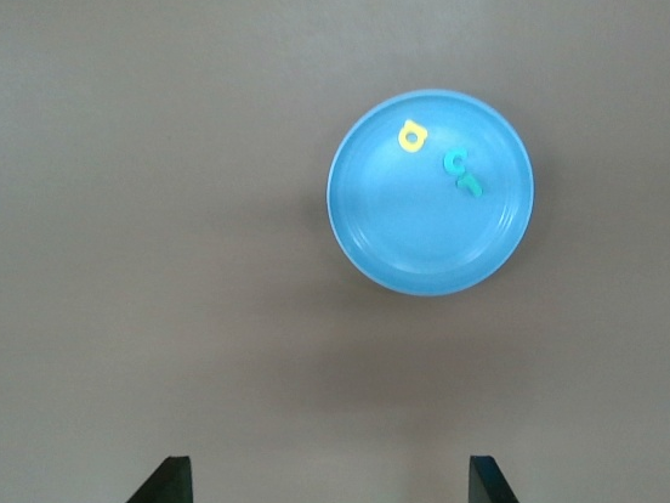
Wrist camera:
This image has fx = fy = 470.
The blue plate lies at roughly 47 cm from the camera.
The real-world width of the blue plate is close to 20 cm.
